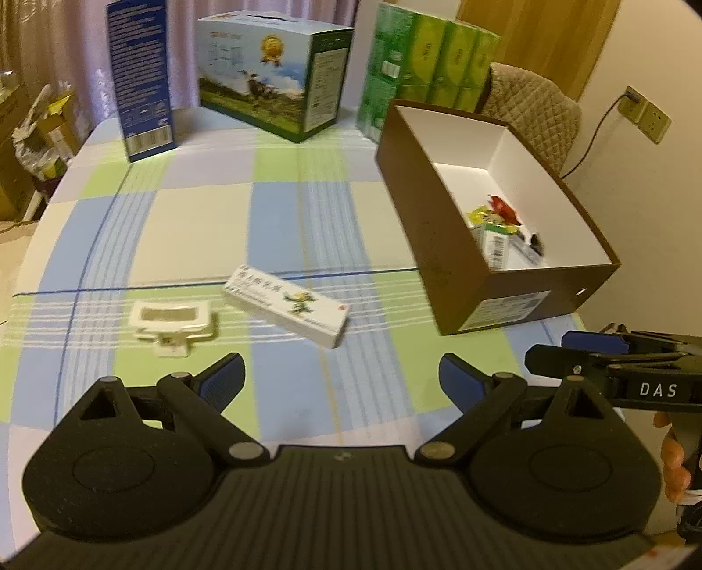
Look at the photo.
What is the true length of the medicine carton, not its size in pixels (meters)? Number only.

0.129

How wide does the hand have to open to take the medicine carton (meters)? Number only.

0.046

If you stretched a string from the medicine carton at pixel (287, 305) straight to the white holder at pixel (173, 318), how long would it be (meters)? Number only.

0.116

